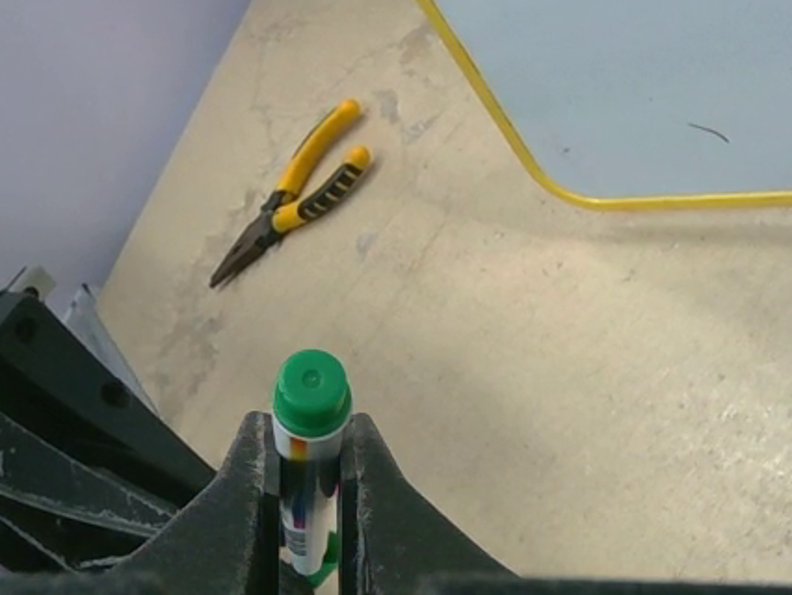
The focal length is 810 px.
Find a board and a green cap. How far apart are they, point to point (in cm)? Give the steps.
Board: pixel (737, 45), depth ≈ 22.5 cm
Green cap: pixel (309, 387), depth ≈ 11.2 cm
Offset in the image plane ≈ 14.9 cm
Depth offset = 22.5 − 11.2 = 11.3 cm
Straight-line distance = √(offset in the image plane² + depth offset²) = √(14.9² + 11.3²) = 18.7 cm
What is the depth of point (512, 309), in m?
0.359
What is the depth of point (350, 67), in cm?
54.0
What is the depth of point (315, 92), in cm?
56.5
